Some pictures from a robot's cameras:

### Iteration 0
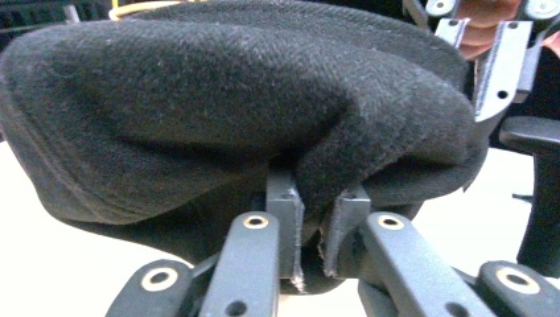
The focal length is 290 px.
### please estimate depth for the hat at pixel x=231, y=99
8.8 centimeters.


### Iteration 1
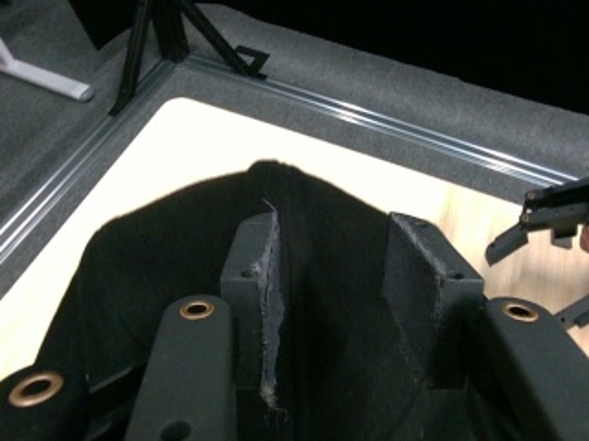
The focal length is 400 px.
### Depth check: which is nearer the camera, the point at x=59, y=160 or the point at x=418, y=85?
The point at x=59, y=160.


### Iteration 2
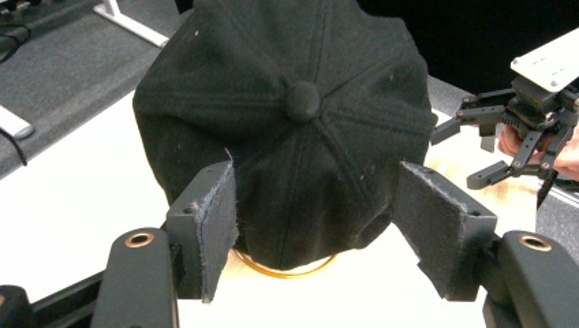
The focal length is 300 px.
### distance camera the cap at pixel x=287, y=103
14.4 centimeters.

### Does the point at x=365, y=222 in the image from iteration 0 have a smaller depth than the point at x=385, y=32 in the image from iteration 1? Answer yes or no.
Yes.

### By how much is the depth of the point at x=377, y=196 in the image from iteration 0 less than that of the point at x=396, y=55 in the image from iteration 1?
125.2 centimeters.

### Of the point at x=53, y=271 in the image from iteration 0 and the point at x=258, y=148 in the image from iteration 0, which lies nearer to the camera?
The point at x=258, y=148 in the image from iteration 0.

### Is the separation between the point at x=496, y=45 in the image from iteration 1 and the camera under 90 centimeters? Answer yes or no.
No.

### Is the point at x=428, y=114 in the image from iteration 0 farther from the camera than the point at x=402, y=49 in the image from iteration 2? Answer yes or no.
No.

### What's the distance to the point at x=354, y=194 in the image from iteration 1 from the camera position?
46.6 centimeters.

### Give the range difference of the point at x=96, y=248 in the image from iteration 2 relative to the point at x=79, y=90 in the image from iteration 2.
-96.6 centimeters.

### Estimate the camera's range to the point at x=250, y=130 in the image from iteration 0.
9.5 centimeters.

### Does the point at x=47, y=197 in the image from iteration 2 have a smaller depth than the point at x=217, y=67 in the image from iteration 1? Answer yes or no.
Yes.

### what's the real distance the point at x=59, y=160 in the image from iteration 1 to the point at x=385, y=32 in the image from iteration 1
113.9 centimeters.

